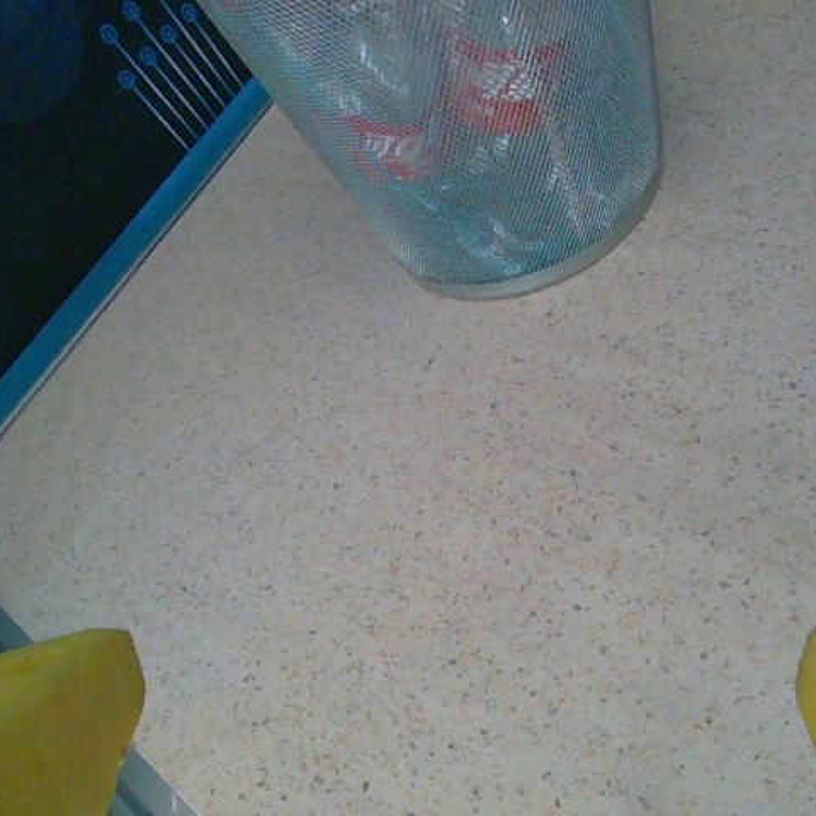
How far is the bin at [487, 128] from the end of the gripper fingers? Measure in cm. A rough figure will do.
31 centimeters

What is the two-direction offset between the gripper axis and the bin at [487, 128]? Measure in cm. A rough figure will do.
1 centimeter right, then 5 centimeters up

